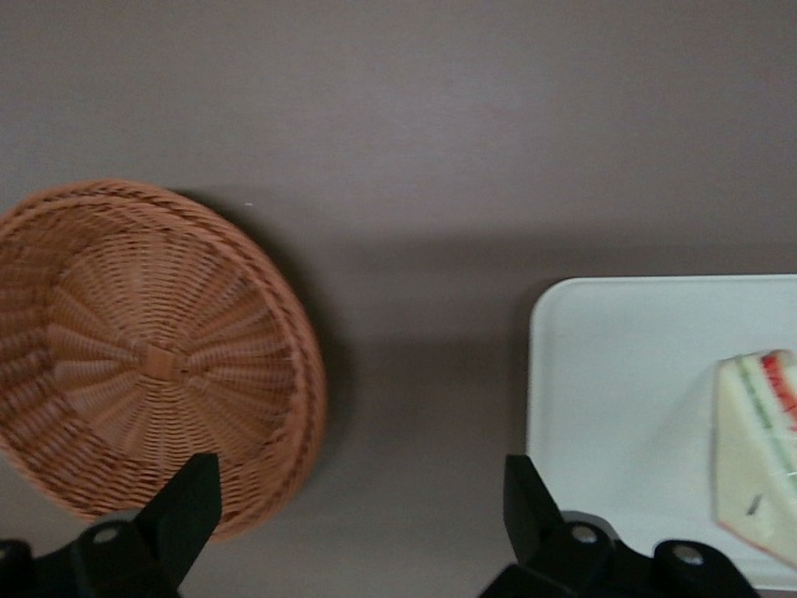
Q1. How far does the tray at <598, 375> sit to either side of the jaws, in centimeters? Answer in a sentence.
A1. The left/right gap between the gripper fingers and the tray at <598, 375> measures 16.6 cm to the right.

Q2. What is the distance between the camera and the tray at <598, 375>, in centimeters? Answer in a sentence.
A2. Looking through the camera, the tray at <598, 375> is about 37.4 cm away.

Q3. In 3D, how far are the fingertips from the sandwich at <760, 450>, in centimeters? Answer in a sentence.
A3. Right now, the sandwich at <760, 450> is 34.3 cm from the gripper tips.

